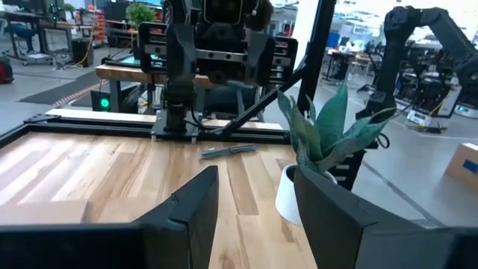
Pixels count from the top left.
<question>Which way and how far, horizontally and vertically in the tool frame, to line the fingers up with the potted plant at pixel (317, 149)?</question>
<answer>11 cm right, then 10 cm down</answer>
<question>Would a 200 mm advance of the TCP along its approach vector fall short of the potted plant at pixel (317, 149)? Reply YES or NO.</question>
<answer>YES</answer>
